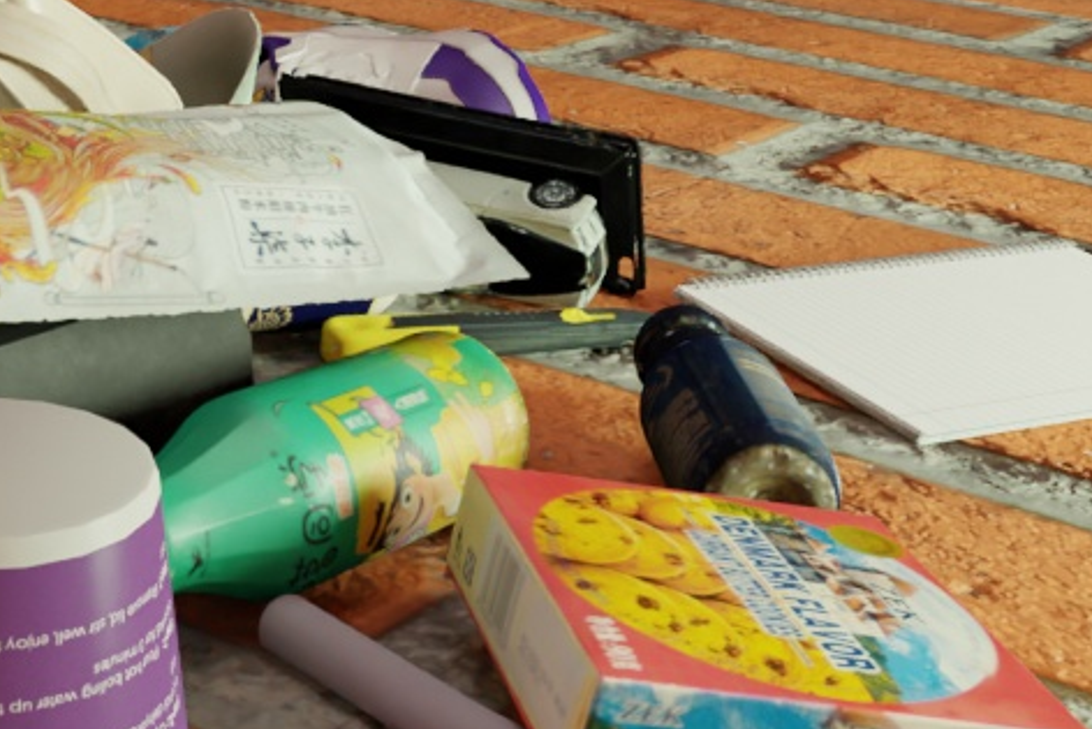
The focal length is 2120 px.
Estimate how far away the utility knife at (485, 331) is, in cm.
93.1
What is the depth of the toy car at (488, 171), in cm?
101.0
